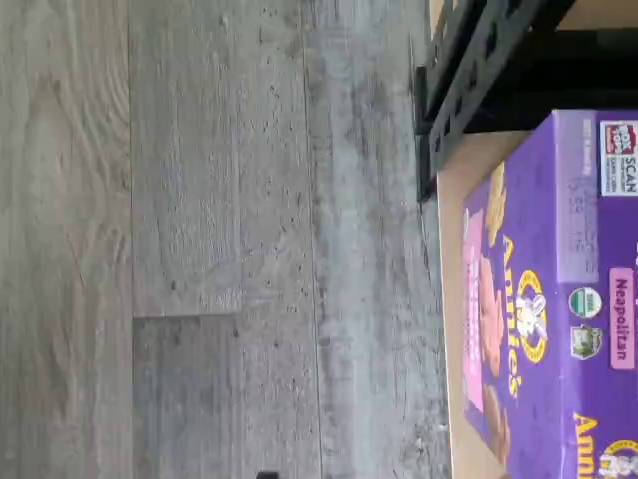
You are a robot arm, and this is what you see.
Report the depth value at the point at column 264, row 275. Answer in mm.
Roughly 474 mm.
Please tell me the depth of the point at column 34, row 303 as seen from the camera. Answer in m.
It's about 0.480 m away.
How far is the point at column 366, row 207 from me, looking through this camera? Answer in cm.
47.7 cm, roughly.
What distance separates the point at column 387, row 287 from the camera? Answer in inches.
The depth is 18.4 in.
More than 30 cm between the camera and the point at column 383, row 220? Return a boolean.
true
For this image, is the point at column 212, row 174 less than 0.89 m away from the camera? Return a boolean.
true
